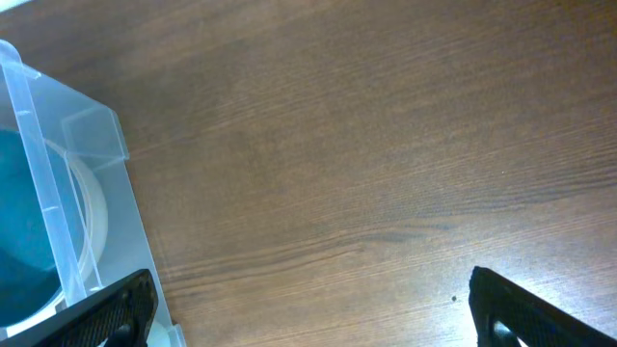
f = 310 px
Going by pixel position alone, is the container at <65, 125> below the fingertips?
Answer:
no
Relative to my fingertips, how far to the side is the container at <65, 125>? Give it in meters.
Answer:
0.231m to the left
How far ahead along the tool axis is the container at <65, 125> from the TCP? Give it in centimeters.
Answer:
21.4cm
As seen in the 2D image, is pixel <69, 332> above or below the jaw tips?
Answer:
below
